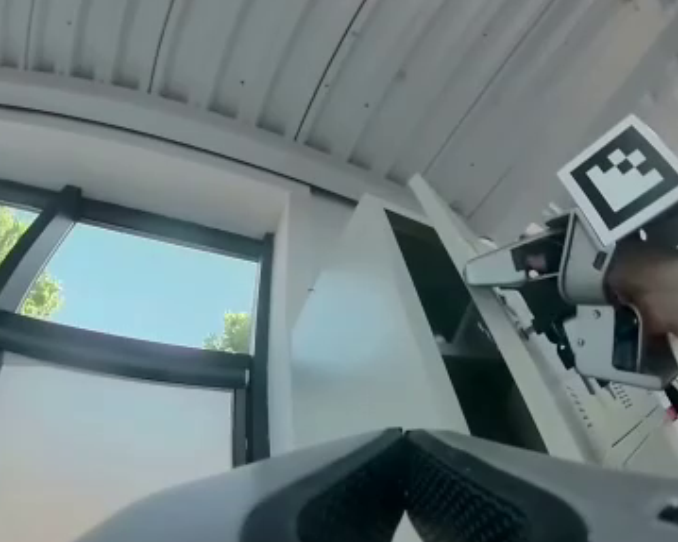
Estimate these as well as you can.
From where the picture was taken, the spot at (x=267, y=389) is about 84 centimeters away.
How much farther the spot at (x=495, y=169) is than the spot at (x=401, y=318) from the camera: 129 centimeters.
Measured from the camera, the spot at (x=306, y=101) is 128 centimeters away.
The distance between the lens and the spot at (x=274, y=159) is 126 centimeters.
